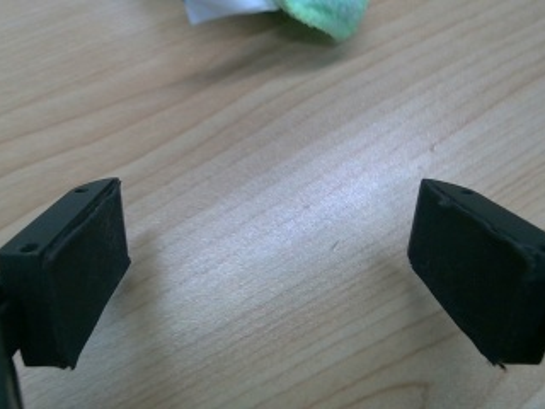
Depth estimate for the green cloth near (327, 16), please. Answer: About 12.8 cm from the camera.
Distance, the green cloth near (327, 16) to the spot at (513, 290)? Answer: Looks like 10.3 cm.
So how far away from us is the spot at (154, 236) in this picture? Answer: Around 10.8 cm.
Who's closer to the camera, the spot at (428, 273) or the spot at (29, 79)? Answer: Going with the spot at (428, 273).
